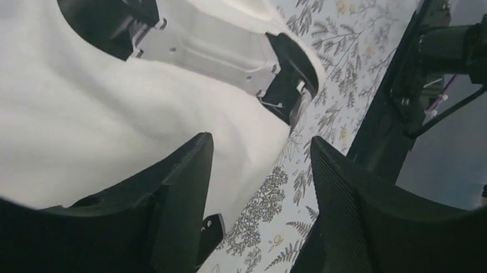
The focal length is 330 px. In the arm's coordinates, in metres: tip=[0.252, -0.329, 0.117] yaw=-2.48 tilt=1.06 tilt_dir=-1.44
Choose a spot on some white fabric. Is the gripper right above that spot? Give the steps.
White fabric: pixel (88, 117)
Spot straight below the gripper: (207, 132)
Gap right in the picture ≈ -0.057 m
Gap up in the picture ≈ 0.010 m
Picture right, in the arm's axes = (cos(yaw), sin(yaw)) = (cos(-2.48), sin(-2.48)) = (-0.789, -0.614)
Picture up, in the arm's axes = (-sin(yaw), cos(yaw)) = (0.614, -0.789)
Move = gap right × picture right + gap up × picture up = -0.057 × (-0.789, -0.614) + 0.010 × (0.614, -0.789) = (0.051, 0.027) m
Target = tip + move = (0.252, -0.329) + (0.051, 0.027) = (0.303, -0.302) m
Length of the move = √(0.051² + 0.027²) = 0.058 m
Lined up (within 0.02 m)? 0.058 ≥ 0.02, so no
